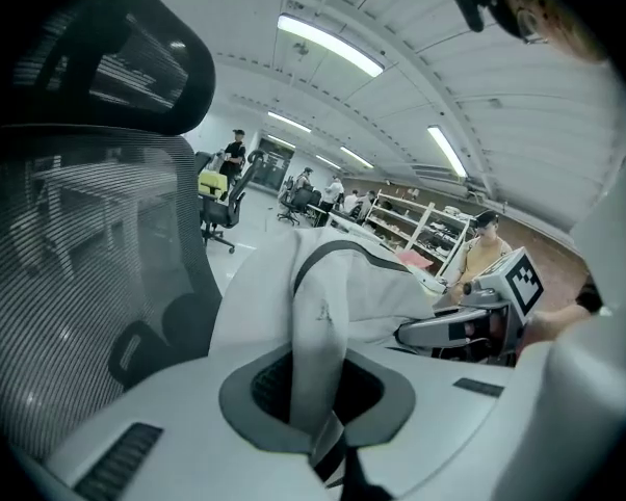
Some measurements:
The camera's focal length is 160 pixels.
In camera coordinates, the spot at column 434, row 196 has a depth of 3.578 metres.
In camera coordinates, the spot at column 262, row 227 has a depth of 3.143 metres.
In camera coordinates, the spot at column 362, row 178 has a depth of 5.438 metres.
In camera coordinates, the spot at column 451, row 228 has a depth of 2.786 metres.
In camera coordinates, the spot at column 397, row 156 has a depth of 3.437 metres.
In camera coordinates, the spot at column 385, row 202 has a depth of 4.671 metres.
